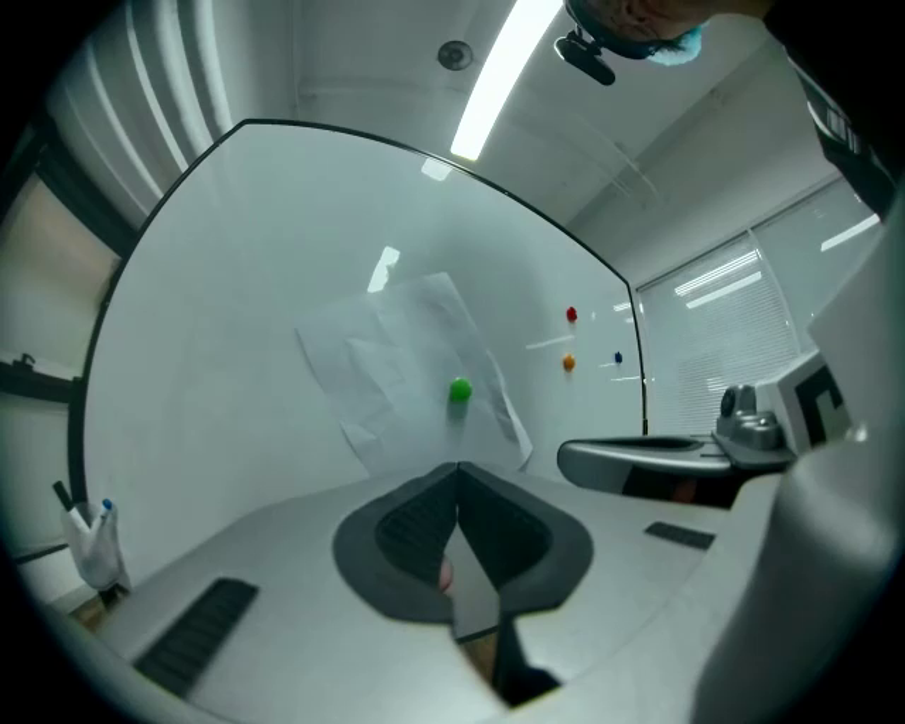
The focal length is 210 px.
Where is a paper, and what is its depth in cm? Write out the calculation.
Location: (410, 368)
Edge pixels: (341, 425), (494, 356)
Span in pixels = √((494 - 341)² + (425 - 356)²) = 168 px
True span ≈ 21.2 cm
Distance = focal length · true span / span in pixels = 210 · 21.2 / 168 = 26.5 cm
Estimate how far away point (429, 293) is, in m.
0.279
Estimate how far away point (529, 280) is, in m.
0.374
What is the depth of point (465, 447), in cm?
25.8
